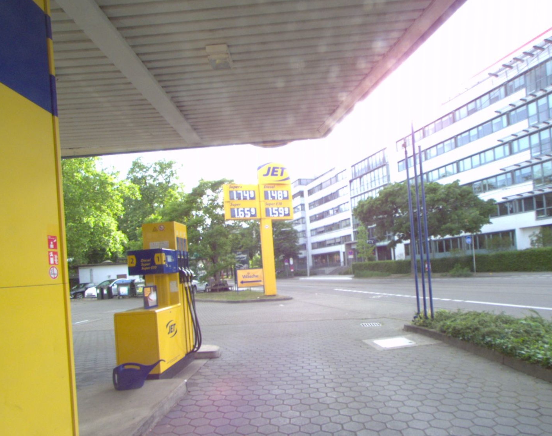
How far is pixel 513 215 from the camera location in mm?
36491

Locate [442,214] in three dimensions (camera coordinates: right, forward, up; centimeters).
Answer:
(1482, 3096, 28)

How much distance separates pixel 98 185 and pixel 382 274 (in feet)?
103

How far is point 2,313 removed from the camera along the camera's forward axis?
2263 millimetres

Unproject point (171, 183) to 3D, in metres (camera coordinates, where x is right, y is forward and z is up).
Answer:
(-17.12, 61.85, 5.47)

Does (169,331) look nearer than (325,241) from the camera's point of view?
Yes

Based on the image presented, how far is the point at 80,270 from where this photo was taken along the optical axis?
36156 millimetres

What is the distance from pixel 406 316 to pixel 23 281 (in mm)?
10875

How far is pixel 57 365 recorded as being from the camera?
8.60 ft

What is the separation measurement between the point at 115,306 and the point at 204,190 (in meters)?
9.90

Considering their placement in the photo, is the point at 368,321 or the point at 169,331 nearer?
the point at 169,331

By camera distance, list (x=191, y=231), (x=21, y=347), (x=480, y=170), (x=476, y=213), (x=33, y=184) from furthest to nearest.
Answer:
(x=480, y=170)
(x=476, y=213)
(x=191, y=231)
(x=33, y=184)
(x=21, y=347)

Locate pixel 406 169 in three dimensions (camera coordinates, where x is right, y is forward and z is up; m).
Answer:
(3.08, 8.38, 1.09)

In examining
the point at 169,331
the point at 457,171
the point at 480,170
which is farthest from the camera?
the point at 457,171

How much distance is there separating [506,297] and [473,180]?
31.5 meters

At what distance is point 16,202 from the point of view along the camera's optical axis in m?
2.54

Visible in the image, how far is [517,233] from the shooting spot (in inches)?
1414

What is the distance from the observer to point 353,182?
65.3 meters

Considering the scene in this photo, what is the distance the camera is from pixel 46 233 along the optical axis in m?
2.78

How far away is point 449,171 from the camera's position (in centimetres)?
4491

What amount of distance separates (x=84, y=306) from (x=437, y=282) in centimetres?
2397

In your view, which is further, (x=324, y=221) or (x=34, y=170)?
(x=324, y=221)

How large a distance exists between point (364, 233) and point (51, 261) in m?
51.2
